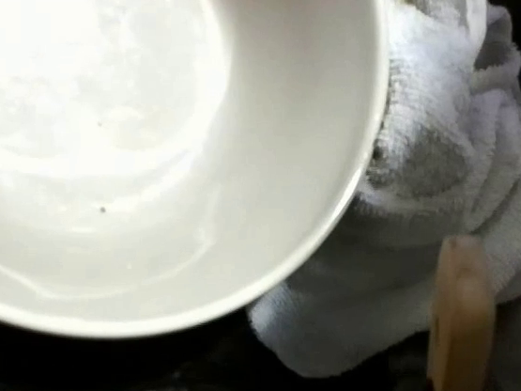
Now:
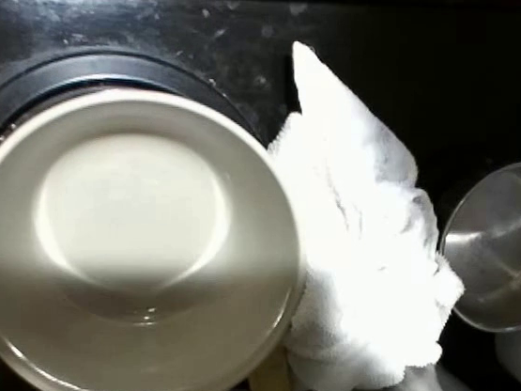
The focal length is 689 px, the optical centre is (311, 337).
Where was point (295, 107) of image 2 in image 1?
out of view
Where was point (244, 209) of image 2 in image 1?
[257, 26]
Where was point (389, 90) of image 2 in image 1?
out of view
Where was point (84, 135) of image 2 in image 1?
out of view
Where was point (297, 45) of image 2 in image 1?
out of view
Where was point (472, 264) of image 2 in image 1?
out of view
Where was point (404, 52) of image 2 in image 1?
out of view
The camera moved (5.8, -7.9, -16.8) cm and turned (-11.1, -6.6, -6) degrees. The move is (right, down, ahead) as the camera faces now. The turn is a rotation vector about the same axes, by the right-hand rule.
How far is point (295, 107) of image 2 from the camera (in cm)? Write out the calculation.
Match in image 1: out of view, so can't triangulate
Depth ≈ 40.7 cm
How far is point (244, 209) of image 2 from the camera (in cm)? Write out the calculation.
Match in image 1: (257, 26)
Lens distortion: small
Corrected for the turn = (257, 26) rotated by (11.1, 6.6, 6) degrees = (379, -153)
Shift in y = -153 - 209 = -362 px
Pixels from centre = -153 - 337 = -490 px
Depth = (focal length × move down - pixels from centre × move ahead) / shift = (689 × (-7.9) - (-490) × (-16.8)) / (-362) = (-5443.1 - 8232) / (-362) = -13675.1 / (-362) = 37.8 cm
